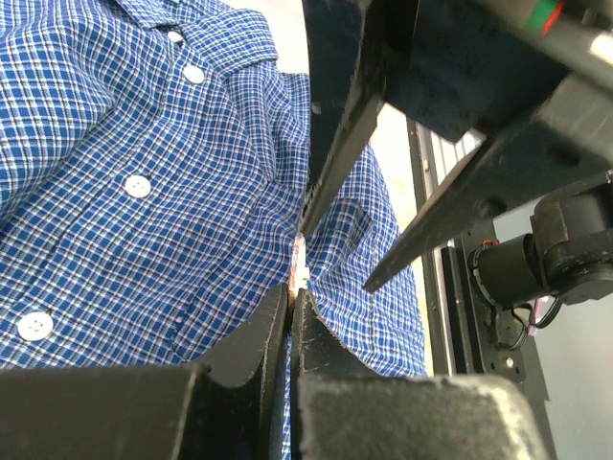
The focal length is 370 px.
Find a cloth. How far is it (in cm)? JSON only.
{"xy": [141, 278], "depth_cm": 19.3}
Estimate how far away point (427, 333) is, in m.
0.334
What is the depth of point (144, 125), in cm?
22.1
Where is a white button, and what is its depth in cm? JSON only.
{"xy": [34, 326], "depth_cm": 17.1}
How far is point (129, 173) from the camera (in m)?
0.208
